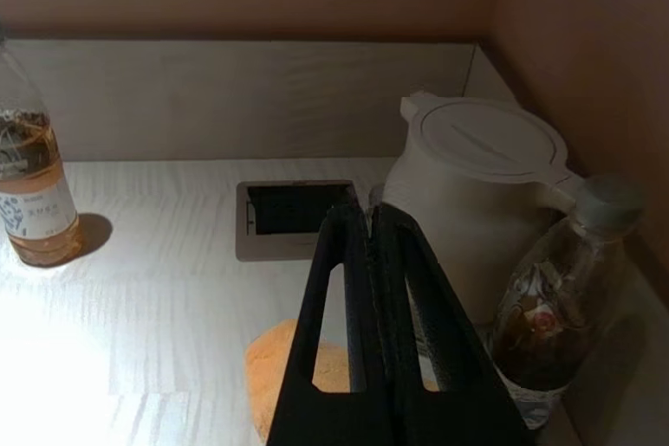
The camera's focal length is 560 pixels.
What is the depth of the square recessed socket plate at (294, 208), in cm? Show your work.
Real size ≈ 8.5 cm
Edge pixels: (294, 181), (296, 259)
Apparent size = √((296 - 294)² + (259 - 181)²) = 78 px
Distance from the camera = focal length · real size / apparent size = 560 · 8.5 / 78 = 61.0 cm
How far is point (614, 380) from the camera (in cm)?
39.2
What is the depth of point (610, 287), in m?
0.32
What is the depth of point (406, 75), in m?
0.64
